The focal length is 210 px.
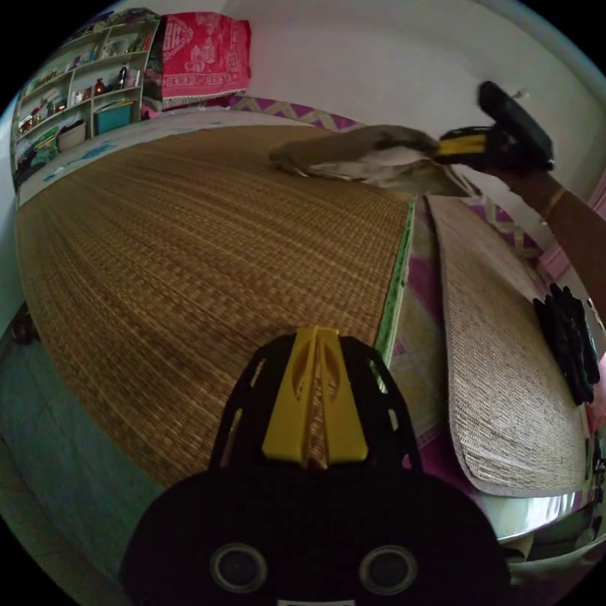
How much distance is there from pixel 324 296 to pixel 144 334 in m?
0.222

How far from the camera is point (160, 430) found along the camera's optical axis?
0.146m

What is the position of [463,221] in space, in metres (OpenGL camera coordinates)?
(0.823, 0.456, -0.866)

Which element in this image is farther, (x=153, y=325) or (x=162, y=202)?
(x=162, y=202)

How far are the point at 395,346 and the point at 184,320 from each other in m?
0.270

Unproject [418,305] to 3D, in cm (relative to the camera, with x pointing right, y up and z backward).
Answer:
(20.2, -0.1, -33.6)

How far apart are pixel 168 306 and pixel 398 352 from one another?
0.300 m

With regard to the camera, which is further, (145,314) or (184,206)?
(184,206)

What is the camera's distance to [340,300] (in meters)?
0.280

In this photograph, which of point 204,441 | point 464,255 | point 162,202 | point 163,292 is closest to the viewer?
point 204,441

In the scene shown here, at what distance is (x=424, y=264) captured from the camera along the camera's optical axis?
1.423 feet

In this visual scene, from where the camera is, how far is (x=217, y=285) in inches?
9.80

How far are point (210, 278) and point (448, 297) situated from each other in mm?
428

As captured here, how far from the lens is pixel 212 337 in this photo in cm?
21.0

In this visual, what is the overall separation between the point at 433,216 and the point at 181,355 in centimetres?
88.2

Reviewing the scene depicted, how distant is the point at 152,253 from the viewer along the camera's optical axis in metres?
0.256

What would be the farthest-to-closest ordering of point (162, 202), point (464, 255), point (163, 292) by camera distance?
point (464, 255) → point (162, 202) → point (163, 292)

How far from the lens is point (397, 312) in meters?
0.294

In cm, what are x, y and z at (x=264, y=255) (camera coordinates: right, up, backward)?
(-5.5, 6.8, -29.6)

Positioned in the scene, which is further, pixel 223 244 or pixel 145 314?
pixel 223 244

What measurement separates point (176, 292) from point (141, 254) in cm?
10.1

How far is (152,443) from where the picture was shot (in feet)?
0.449

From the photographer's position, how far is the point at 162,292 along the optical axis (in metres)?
0.227
